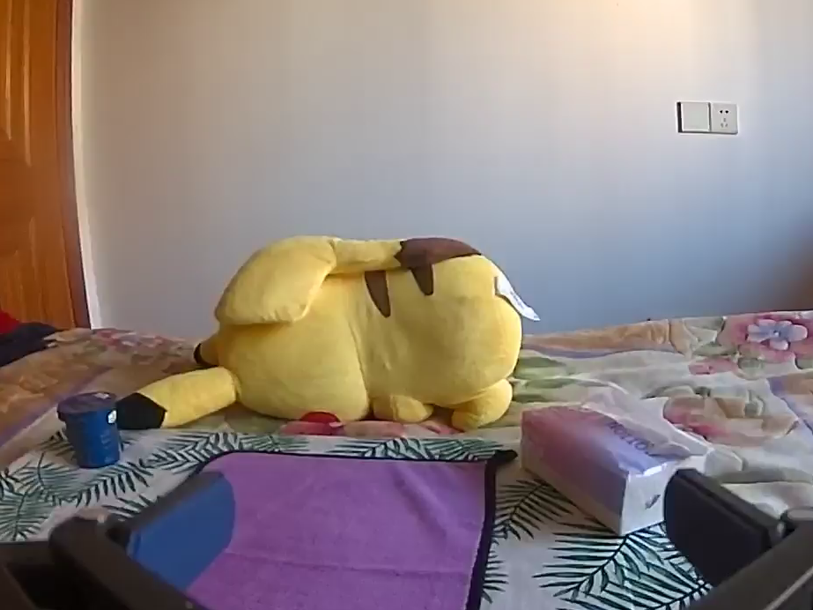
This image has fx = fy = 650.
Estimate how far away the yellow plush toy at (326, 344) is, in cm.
78.0
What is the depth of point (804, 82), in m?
1.509
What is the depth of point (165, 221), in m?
1.820
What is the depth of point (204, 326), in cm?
188.4
